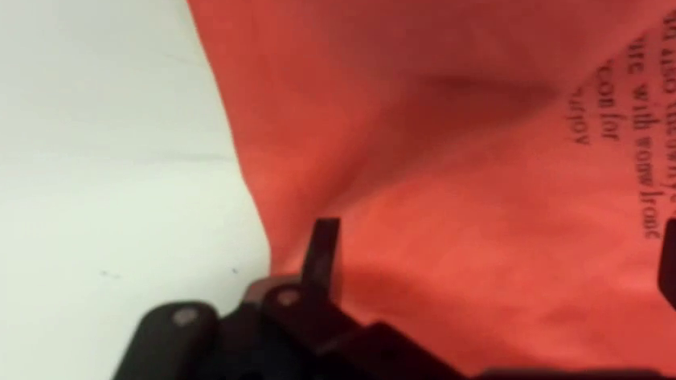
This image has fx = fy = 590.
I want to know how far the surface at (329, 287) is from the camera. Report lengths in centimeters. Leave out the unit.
13.0

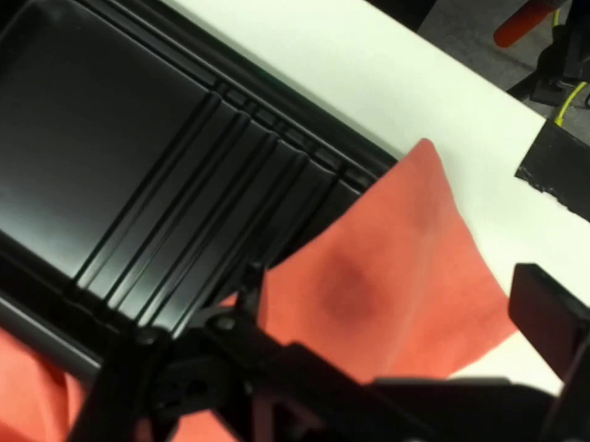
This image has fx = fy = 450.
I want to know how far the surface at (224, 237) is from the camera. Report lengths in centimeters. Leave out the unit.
22.1

